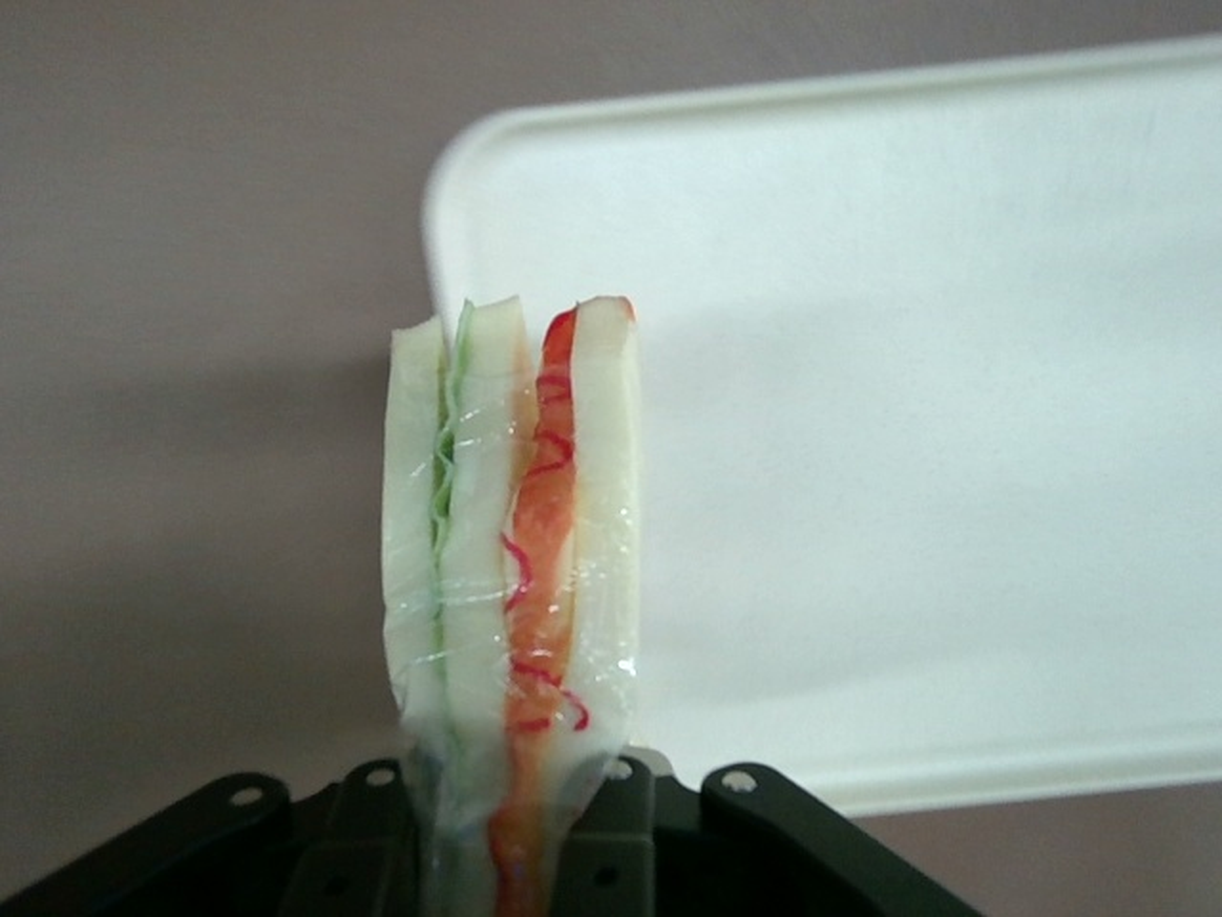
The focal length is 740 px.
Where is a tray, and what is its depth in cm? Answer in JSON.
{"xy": [898, 421], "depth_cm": 26.5}
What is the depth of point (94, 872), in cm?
9.3
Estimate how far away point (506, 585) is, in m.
0.114
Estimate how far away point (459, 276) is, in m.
0.250
